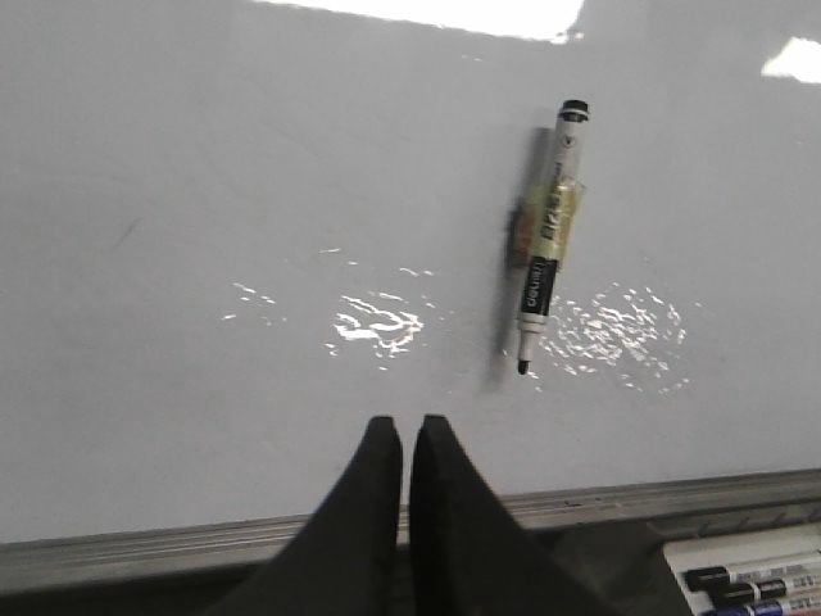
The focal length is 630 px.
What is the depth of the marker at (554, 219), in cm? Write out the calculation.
True size ≈ 13.5 cm
Edges: (526, 372), (576, 101)
Apparent size = √((576 - 526)² + (372 - 101)²) = 276 px
Distance = focal length × true size / apparent size = 630 × 13.5 / 276 = 30.8 cm
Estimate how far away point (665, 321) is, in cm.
35.9
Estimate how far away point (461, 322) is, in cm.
31.9
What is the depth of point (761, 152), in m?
0.38
